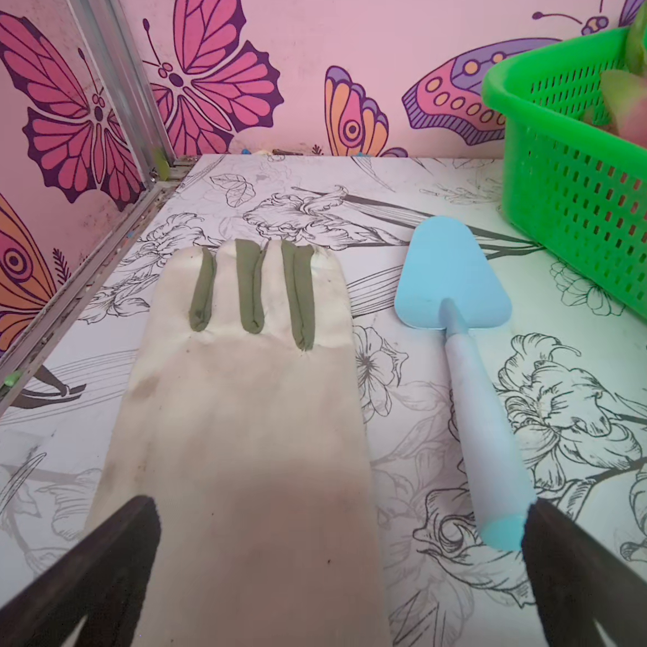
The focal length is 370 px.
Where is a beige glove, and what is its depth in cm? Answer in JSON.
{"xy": [239, 440], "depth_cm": 19.0}
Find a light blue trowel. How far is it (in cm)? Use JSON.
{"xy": [453, 297], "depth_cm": 24.8}
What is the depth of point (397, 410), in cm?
20.6
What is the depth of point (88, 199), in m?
0.380
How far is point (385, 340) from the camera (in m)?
0.239
